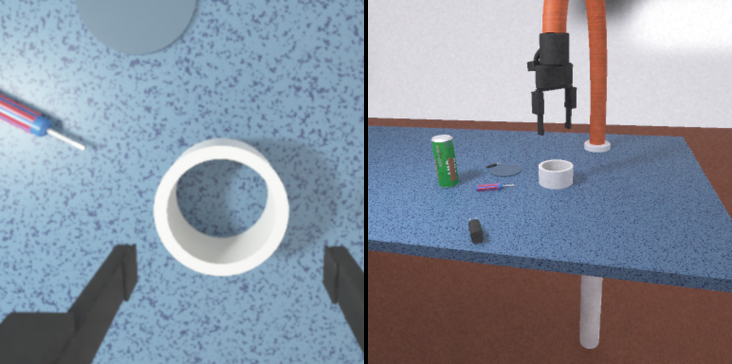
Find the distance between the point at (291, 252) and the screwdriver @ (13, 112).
24.8 cm
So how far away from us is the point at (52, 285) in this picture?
32.8 cm
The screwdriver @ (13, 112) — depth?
27.9 cm
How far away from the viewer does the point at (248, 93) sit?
26.8 cm
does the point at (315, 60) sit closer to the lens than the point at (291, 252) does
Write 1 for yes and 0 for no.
1
